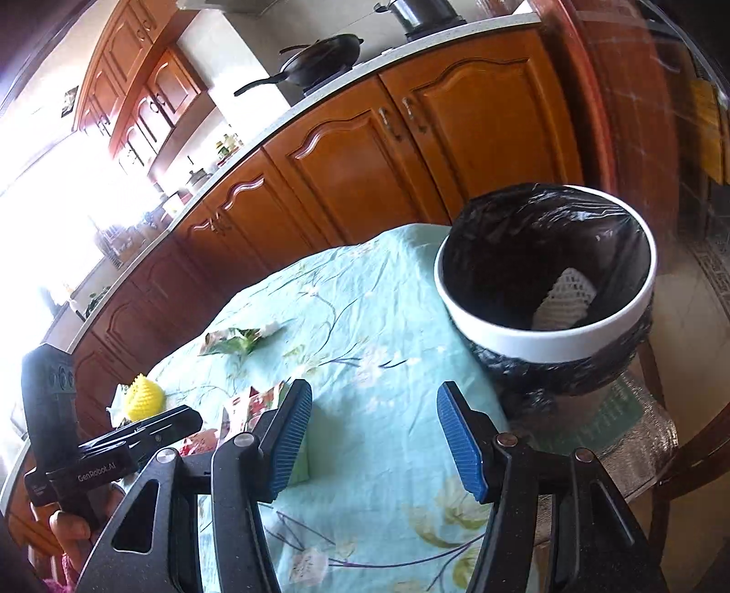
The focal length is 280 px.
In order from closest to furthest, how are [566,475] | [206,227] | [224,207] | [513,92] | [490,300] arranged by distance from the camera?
[566,475] < [490,300] < [513,92] < [224,207] < [206,227]

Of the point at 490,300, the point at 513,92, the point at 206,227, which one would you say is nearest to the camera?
the point at 490,300

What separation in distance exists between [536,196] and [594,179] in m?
0.65

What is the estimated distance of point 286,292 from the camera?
17.85 inches

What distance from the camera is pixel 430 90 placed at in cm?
54.5

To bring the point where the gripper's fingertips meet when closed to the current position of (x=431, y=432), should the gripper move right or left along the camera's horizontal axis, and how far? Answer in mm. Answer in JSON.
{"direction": "right", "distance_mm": 39}

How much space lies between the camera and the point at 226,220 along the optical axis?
1086 mm

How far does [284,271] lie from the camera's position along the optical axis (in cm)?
70.8

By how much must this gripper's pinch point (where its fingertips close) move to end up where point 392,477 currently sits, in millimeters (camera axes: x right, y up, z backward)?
(13, -69, -30)

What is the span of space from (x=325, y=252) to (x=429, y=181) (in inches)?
15.29

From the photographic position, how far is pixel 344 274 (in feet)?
1.27

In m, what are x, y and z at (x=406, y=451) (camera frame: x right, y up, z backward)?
(0.023, -0.092, -0.169)

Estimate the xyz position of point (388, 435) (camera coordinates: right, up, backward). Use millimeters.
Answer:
(12, -87, -186)

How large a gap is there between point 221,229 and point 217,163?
0.66 metres

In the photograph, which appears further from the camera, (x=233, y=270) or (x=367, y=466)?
(x=233, y=270)

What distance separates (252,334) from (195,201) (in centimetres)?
107.5

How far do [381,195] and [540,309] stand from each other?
0.69 meters

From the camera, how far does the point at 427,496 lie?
0.14m

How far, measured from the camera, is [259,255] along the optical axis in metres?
1.20

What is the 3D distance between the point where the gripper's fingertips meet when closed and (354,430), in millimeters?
92

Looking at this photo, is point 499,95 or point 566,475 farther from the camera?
point 499,95

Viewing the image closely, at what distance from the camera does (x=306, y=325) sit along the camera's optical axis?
0.35 m

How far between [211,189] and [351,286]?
102.7cm

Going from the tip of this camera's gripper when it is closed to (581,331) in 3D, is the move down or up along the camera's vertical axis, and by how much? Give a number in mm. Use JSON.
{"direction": "up", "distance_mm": 26}

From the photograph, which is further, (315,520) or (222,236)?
(222,236)

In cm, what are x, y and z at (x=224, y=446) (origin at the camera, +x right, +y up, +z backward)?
(-4.4, -4.0, -7.0)

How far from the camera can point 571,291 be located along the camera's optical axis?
0.25m
